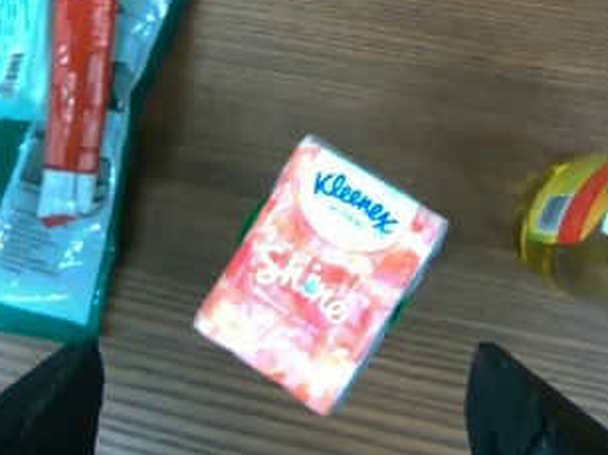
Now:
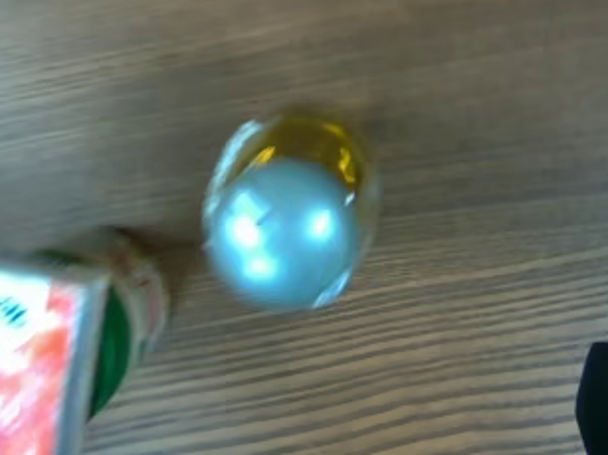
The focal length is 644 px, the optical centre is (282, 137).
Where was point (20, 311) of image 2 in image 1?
[388, 220]
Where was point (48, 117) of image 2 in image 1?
[349, 70]
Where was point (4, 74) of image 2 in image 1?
[325, 18]
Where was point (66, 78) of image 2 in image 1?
[379, 42]
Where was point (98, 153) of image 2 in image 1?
[382, 119]
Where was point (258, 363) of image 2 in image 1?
[456, 368]
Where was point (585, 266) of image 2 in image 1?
out of view
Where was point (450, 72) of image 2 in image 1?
out of view
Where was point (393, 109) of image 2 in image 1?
out of view
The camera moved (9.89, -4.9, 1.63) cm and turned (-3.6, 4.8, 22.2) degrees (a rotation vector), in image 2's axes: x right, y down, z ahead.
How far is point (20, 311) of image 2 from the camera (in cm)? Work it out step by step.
Match in image 1: (388, 220)
Lens distortion: small
Corrected for the turn = (388, 220) rotated by (3.6, -4.8, -22.2) degrees = (350, 144)
Shift in x = 350 − 20 = 330 px
Pixels from centre = 350 − 282 = 68 px
Depth = (focal length × move right − pixels from centre × move ahead) ÷ shift = (644 × 9.89 − 68 × 1.63) ÷ 330 = (6369.16 − 110.84) ÷ 330 = 6258.32 ÷ 330 = 19.0 cm
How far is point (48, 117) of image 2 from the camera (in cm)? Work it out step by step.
Match in image 1: (349, 70)
Lens distortion: small
Corrected for the turn = (349, 70) rotated by (3.6, -4.8, -22.2) degrees = (258, 20)
Shift in x = 258 − 48 = 210 px
Pixels from centre = 258 − 282 = -24 px
Depth = (focal length × move right − pixels from centre × move ahead) ÷ shift = (644 × 9.89 − (-24) × 1.63) ÷ 210 = (6369.16 − (-39.12)) ÷ 210 = 6408.28 ÷ 210 = 30.5 cm
